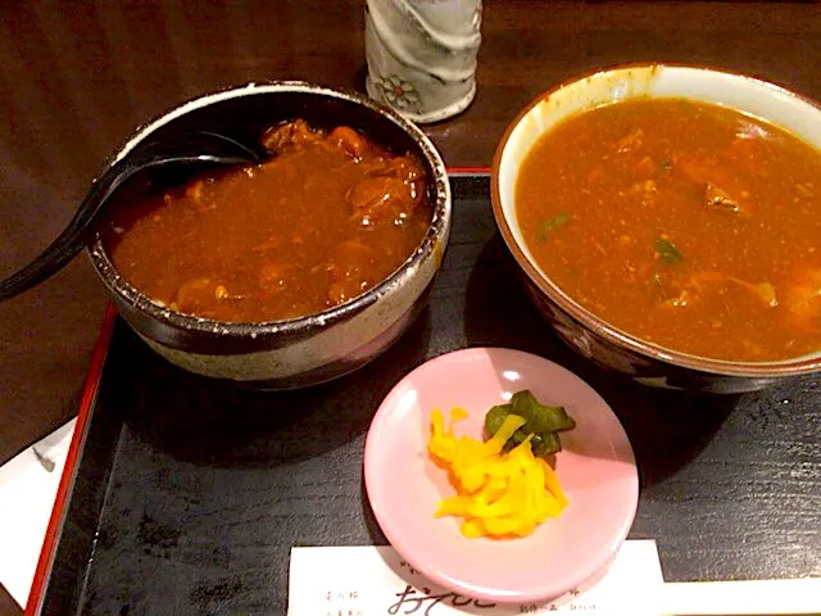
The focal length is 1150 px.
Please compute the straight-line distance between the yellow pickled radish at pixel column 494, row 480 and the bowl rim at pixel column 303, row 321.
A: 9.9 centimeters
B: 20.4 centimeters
A
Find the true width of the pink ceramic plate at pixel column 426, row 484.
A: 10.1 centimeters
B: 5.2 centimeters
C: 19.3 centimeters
A
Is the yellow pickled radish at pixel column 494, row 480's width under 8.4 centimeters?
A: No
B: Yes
B
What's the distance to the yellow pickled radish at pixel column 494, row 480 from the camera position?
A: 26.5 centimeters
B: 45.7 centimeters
B
